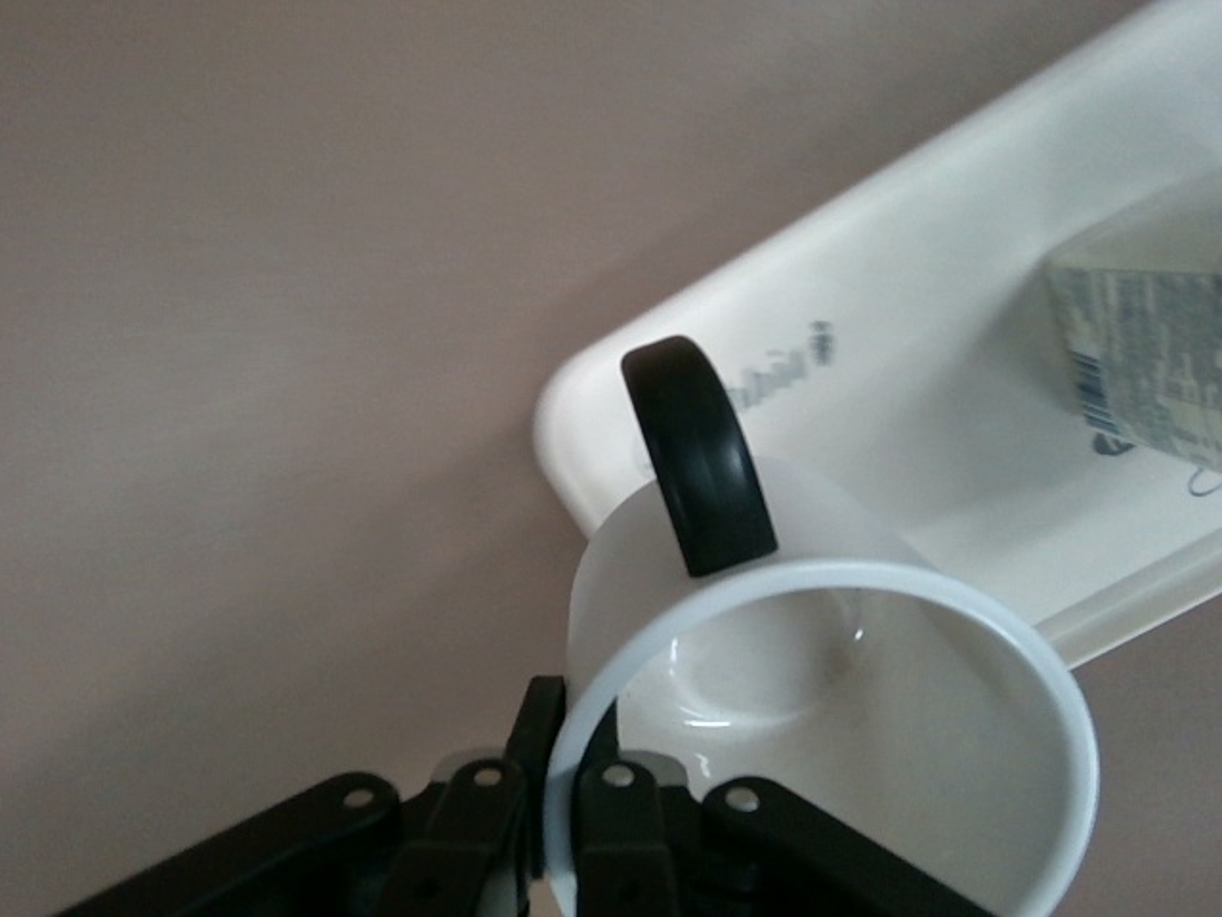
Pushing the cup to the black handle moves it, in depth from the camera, closer
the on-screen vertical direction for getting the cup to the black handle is up
